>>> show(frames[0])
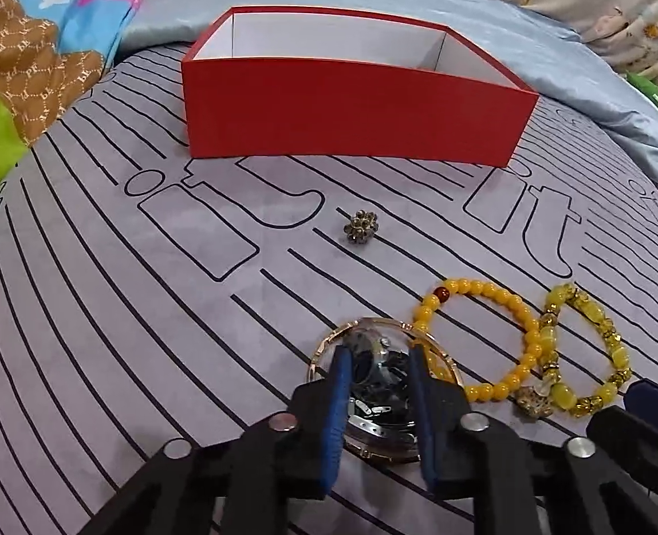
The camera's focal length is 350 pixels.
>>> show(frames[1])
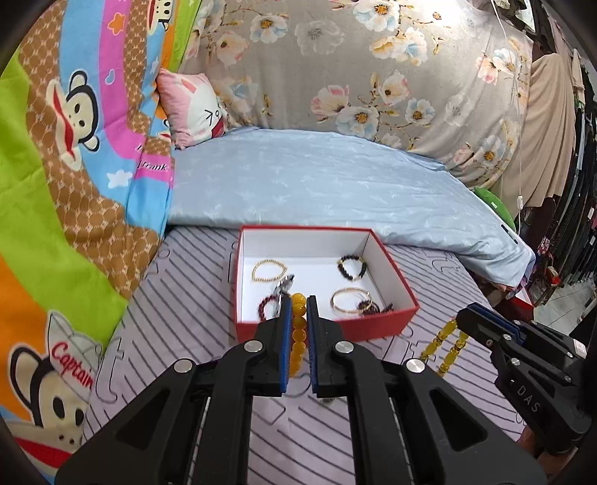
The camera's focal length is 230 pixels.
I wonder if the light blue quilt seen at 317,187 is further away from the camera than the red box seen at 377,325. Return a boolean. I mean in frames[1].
True
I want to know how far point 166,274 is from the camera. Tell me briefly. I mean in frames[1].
The camera sees point 166,274 at a depth of 12.8 in.
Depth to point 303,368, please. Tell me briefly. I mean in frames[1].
The camera is separated from point 303,368 by 9.6 in.
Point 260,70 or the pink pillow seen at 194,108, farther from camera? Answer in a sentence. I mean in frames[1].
For point 260,70 versus the pink pillow seen at 194,108, the deeper object is point 260,70.
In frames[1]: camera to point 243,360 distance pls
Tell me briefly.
Point 243,360 is at a depth of 2.6 in.
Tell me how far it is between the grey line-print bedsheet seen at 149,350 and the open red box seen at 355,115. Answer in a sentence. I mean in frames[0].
The distance of the grey line-print bedsheet seen at 149,350 from the open red box seen at 355,115 is about 6.5 in.
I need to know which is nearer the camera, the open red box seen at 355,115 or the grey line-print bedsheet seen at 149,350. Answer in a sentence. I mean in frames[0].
Of the open red box seen at 355,115 and the grey line-print bedsheet seen at 149,350, the shallower in depth is the grey line-print bedsheet.
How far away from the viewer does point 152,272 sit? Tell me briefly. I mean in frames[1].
Point 152,272 appears at a camera distance of 12.8 in.
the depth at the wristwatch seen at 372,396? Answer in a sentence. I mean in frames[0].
From where the picture was taken, the wristwatch seen at 372,396 is about 4.6 in away.
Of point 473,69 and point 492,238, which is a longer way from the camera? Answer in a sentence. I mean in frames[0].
Of point 473,69 and point 492,238, the more distant from the viewpoint is point 473,69.
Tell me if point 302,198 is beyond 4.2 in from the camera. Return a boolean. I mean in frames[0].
True
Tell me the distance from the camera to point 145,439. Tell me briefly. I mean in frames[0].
The z-distance from the camera to point 145,439 is 4.2 in.
